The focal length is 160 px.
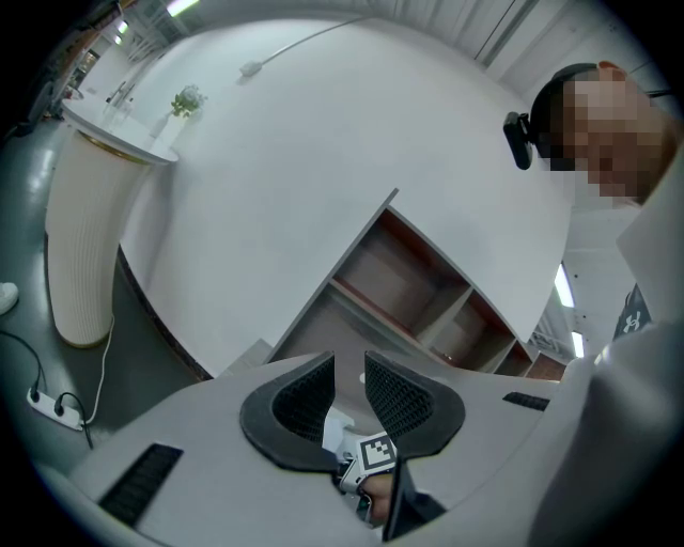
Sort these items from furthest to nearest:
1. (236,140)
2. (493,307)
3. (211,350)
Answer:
1. (211,350)
2. (236,140)
3. (493,307)

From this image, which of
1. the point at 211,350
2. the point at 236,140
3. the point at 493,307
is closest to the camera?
the point at 493,307

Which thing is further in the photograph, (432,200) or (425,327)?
(432,200)

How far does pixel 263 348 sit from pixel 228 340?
18.8cm

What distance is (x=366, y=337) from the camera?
19.78 inches

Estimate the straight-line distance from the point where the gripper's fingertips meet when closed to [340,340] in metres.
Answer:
0.43

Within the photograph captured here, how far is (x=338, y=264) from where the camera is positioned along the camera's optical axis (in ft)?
1.17

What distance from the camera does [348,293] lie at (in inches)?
14.31

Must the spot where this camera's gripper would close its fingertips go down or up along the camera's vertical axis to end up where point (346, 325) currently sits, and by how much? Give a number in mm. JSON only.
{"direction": "down", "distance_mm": 115}

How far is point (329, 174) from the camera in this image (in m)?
0.48

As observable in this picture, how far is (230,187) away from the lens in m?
0.48

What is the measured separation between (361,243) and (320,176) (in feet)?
0.85

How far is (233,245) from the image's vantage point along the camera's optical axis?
0.49m

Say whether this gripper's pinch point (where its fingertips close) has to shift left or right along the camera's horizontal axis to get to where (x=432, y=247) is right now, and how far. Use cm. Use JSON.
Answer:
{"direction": "right", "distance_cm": 20.1}

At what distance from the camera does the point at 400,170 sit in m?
0.47

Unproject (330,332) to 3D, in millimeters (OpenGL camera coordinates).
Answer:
(-49, -195, -503)

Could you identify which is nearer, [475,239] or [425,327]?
[425,327]

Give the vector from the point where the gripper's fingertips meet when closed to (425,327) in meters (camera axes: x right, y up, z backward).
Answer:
(0.223, -0.106, -0.317)

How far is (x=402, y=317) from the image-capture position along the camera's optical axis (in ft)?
1.64

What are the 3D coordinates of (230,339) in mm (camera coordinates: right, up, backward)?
(-442, -256, -517)

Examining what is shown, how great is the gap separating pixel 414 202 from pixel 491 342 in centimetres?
58.5

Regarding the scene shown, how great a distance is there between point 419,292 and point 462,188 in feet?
1.36

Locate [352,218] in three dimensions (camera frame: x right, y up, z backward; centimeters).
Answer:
(1.9, 16.8, -48.5)

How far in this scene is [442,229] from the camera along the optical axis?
0.48 meters

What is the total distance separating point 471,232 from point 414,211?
0.772 feet

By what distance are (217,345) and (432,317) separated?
0.80 meters

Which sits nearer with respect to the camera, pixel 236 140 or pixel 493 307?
pixel 493 307
